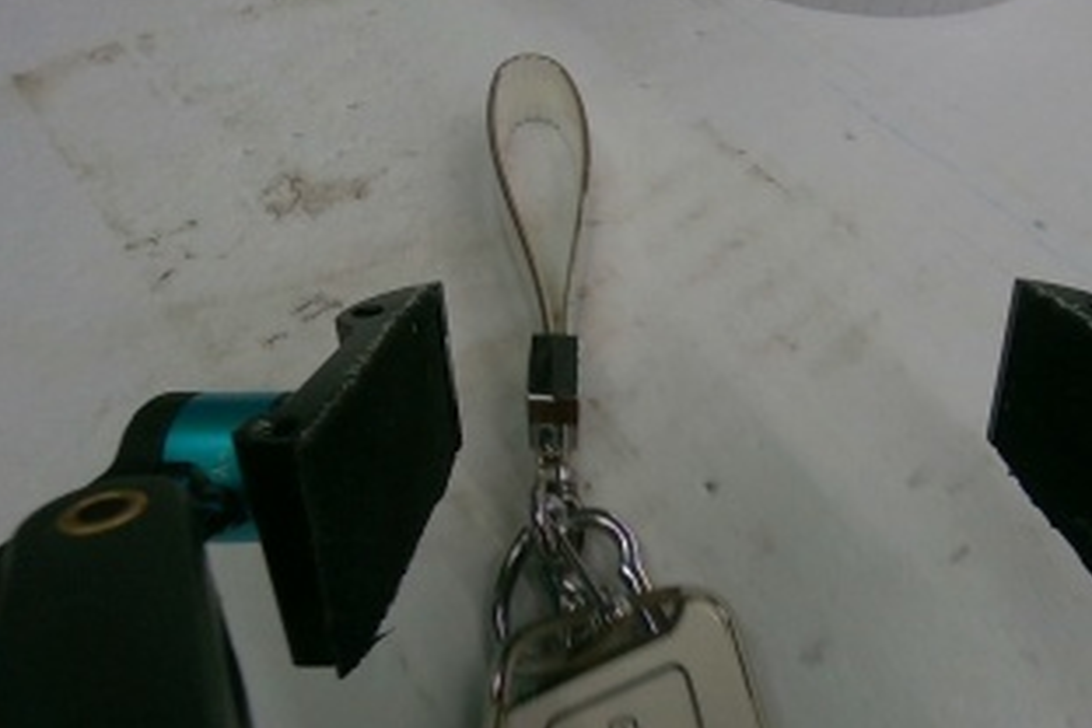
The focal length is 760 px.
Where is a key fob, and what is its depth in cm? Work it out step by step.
Pixel: (621, 698)
Edge pixels: (491, 689), (750, 689)
Apparent size = 750 - 491 = 259 px
Real size: about 3.4 cm
Depth = focal length * real size / apparent size = 760 * 3.4 / 259 = 10.0 cm
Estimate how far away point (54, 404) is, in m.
0.131
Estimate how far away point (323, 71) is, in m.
0.183
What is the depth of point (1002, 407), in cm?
10.9
